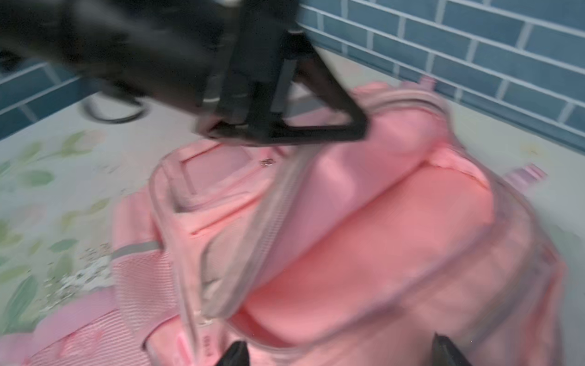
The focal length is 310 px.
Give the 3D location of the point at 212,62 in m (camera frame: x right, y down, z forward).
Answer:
(-0.035, -0.052, 0.148)

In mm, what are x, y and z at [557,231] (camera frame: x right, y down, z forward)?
(310, 53, 326)

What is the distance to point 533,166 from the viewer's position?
15.15 inches

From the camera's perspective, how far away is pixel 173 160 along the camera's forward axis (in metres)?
0.321

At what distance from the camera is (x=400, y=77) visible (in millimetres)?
582

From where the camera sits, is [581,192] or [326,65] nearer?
[326,65]

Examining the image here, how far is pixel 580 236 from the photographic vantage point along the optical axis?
12.54 inches

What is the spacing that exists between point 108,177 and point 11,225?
11.2 centimetres

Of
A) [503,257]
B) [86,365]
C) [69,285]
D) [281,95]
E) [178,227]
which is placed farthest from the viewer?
[69,285]

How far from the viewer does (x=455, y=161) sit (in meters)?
0.241

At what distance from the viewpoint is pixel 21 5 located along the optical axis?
130 mm

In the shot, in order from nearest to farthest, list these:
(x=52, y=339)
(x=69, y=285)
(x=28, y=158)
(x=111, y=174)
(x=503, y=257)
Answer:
(x=503, y=257)
(x=52, y=339)
(x=69, y=285)
(x=111, y=174)
(x=28, y=158)

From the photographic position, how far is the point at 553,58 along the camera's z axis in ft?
1.233

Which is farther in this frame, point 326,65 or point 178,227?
point 178,227

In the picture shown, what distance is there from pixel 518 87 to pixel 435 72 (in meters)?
0.135

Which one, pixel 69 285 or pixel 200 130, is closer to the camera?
pixel 200 130

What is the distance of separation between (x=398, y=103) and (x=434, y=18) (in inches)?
13.71

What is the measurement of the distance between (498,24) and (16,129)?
31.64 inches

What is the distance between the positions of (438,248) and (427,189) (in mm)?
51

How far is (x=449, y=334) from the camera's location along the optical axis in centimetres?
18.4

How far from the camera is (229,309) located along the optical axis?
19.7 centimetres

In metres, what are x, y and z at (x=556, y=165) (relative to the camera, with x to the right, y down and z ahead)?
(0.363, -0.023, 0.381)

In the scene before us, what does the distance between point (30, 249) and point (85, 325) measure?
134 millimetres
